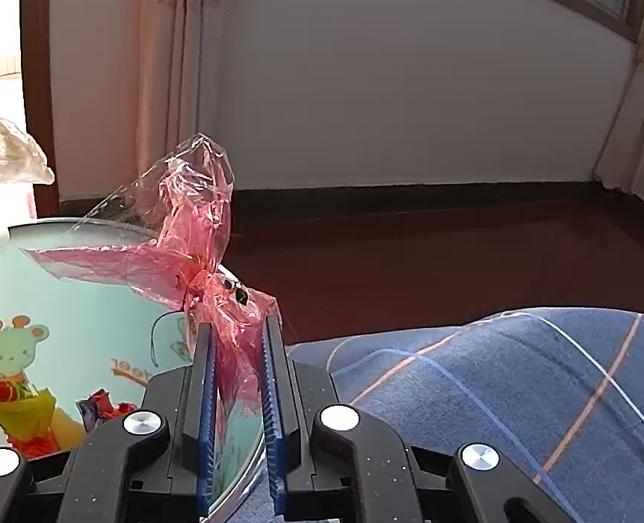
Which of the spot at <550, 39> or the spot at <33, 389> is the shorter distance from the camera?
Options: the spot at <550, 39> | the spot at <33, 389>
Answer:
the spot at <33, 389>
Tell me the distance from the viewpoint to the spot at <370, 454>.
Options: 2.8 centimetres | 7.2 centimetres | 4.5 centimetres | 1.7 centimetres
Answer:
7.2 centimetres
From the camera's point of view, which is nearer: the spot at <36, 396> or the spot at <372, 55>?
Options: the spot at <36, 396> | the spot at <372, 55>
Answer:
the spot at <36, 396>
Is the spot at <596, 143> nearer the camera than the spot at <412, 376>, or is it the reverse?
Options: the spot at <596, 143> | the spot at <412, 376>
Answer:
the spot at <412, 376>
